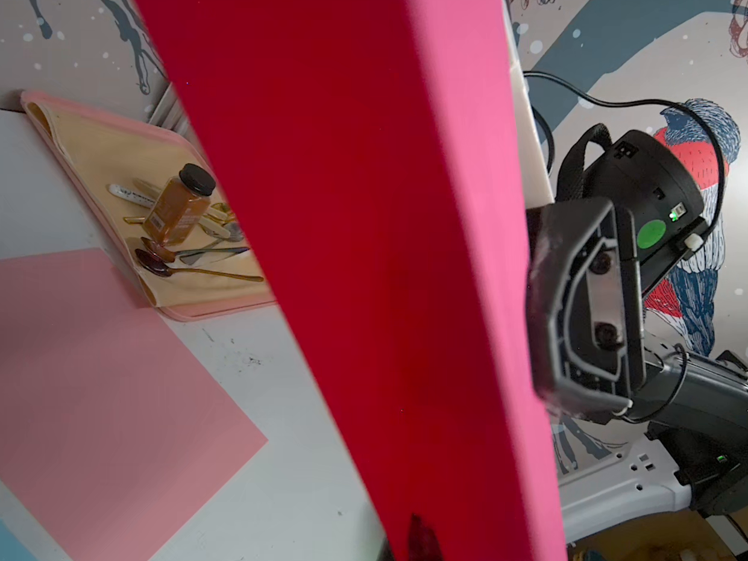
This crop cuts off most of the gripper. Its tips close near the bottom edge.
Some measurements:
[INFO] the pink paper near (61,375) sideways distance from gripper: 31.3 cm left.
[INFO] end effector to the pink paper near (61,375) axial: 24.4 cm.
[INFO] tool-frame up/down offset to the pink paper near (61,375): 12.4 cm down.
